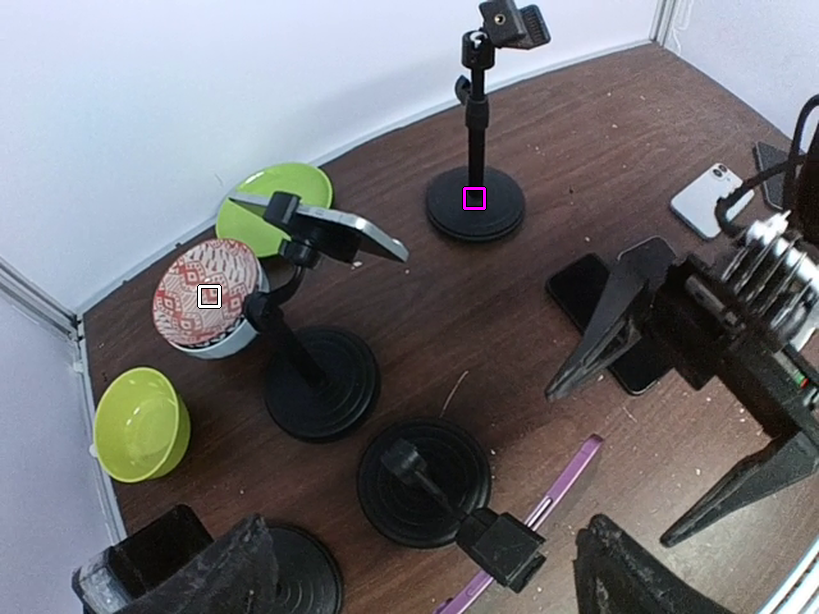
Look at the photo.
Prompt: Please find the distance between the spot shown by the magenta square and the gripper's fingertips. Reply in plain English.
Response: It's 41.1 cm.

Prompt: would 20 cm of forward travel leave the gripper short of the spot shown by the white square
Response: yep

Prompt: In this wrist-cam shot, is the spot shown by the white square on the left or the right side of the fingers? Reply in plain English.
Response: Going by the photo, left.

